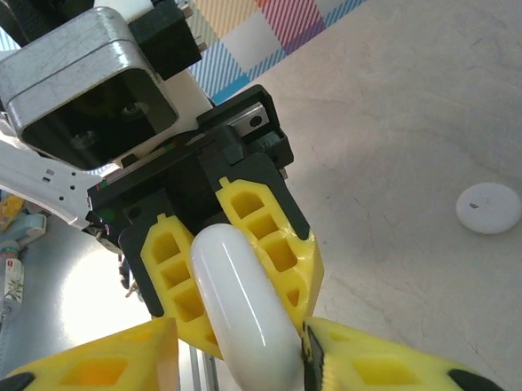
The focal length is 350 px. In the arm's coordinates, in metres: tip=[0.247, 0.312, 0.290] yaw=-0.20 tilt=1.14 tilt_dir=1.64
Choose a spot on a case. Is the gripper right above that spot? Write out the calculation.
Case: at (242, 319)
Spot straight below the gripper: (239, 336)
Error right in the picture ≈ 0.002 m
Error up in the picture ≈ 0.005 m
Picture right, in the arm's axes = (cos(yaw), sin(yaw)) = (cos(-0.20), sin(-0.20)) = (0.980, -0.199)
Picture up, in the arm's axes = (-sin(yaw), cos(yaw)) = (0.199, 0.980)
Move = error right * picture right + error up * picture up = 0.002 * (0.980, -0.199) + 0.005 * (0.199, 0.980) = (0.003, 0.005) m
Goal = tip + move = (0.247, 0.312) + (0.003, 0.005) = (0.250, 0.317) m
Length of the move = sqrt(0.003^2 + 0.005^2) = 0.006 m
Lined up (within 0.02 m)? 0.006 < 0.02, so yes
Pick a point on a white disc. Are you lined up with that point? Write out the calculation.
White disc: at (488, 208)
Spot straight below the gripper: (239, 336)
Error right in the picture ≈ 0.113 m
Error up in the picture ≈ 0.152 m
Picture right, in the arm's axes = (cos(yaw), sin(yaw)) = (cos(-0.20), sin(-0.20)) = (0.980, -0.199)
Picture up, in the arm's axes = (-sin(yaw), cos(yaw)) = (0.199, 0.980)
Move = error right * picture right + error up * picture up = 0.113 * (0.980, -0.199) + 0.152 * (0.199, 0.980) = (0.141, 0.126) m
Goal = tip + move = (0.247, 0.312) + (0.141, 0.126) = (0.388, 0.438) m
Length of the move = sqrt(0.141^2 + 0.126^2) = 0.189 m
Lined up (within 0.02 m)? 0.189 >= 0.02, so no
